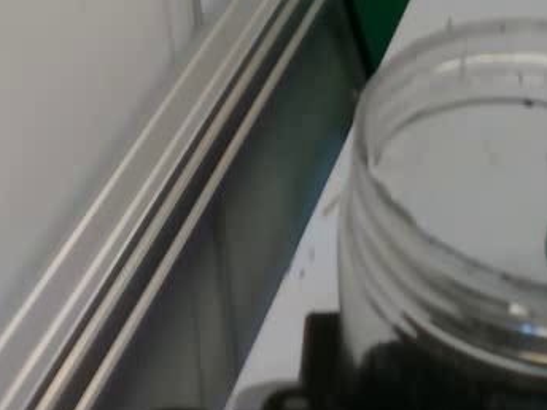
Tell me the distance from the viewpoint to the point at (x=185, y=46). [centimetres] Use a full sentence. The point at (x=185, y=46) has a depth from the camera of 80.6 centimeters.
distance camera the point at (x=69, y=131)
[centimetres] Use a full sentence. The z-distance from the camera to the point at (x=69, y=131) is 69.3 centimeters.
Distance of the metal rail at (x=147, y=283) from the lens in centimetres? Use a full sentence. The metal rail at (x=147, y=283) has a depth from the camera of 64.3 centimeters.
